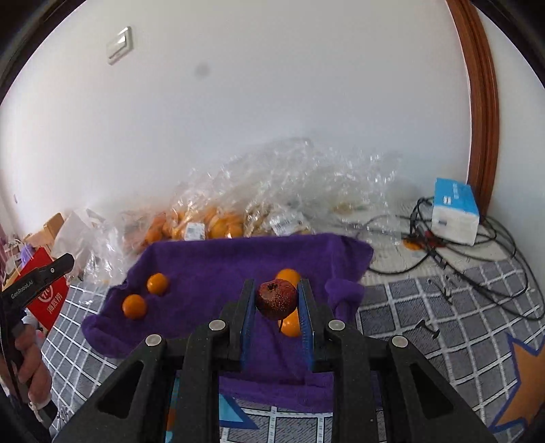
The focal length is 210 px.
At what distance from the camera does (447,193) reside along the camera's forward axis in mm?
272

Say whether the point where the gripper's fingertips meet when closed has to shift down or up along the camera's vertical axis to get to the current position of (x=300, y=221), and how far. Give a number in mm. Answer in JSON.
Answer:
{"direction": "up", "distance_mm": 53}

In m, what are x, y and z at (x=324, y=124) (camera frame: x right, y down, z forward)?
(0.089, -0.200, 0.348)

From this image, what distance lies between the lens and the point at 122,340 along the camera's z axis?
7.93 inches

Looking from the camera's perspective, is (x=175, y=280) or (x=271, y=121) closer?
(x=175, y=280)

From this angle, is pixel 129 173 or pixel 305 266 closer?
pixel 305 266

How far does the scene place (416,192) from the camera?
38.3 cm

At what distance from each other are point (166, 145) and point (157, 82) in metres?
0.154

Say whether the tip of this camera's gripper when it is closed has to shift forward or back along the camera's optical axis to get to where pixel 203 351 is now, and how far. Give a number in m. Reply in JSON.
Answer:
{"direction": "back", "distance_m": 0.070}

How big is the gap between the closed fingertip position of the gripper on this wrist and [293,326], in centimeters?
8.3

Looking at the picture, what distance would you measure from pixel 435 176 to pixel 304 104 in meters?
0.325

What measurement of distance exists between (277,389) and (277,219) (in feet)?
0.806

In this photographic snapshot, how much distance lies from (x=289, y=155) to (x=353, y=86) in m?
0.184

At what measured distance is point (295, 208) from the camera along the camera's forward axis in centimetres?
33.4

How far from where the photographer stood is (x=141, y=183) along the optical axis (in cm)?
45.8

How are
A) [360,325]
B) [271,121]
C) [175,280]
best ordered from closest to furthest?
[360,325] < [175,280] < [271,121]

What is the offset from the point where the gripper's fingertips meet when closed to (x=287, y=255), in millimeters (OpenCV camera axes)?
(14, -4, 163)

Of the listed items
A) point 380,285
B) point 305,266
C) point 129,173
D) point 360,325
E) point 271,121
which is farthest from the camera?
point 129,173

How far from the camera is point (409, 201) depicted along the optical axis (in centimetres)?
38.1

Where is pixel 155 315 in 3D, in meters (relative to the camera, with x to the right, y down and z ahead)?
(-0.173, 0.118, 0.246)

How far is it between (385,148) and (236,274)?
358 mm

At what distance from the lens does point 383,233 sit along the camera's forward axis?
0.989 ft

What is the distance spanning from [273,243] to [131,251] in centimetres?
28.0

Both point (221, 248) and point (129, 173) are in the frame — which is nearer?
point (221, 248)

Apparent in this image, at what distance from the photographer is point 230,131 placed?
37.4cm

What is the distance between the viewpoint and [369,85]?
0.290 metres

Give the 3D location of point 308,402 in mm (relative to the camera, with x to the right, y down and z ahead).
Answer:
(25, 135, 125)
